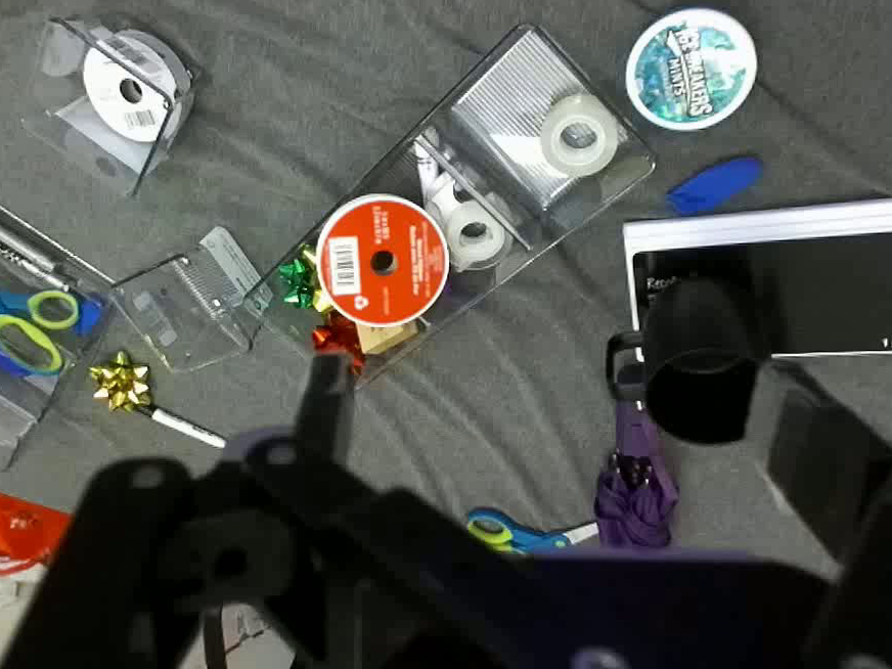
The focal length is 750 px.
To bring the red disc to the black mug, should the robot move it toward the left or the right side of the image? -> Right
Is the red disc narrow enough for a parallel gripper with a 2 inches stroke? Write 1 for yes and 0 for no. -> 0
